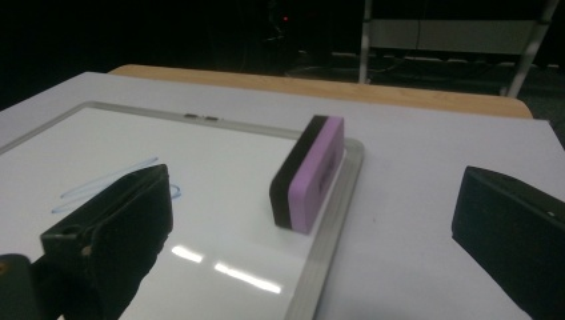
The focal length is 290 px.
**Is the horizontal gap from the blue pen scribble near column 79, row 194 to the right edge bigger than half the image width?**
yes

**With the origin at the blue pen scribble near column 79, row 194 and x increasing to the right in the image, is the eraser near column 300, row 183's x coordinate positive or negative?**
positive

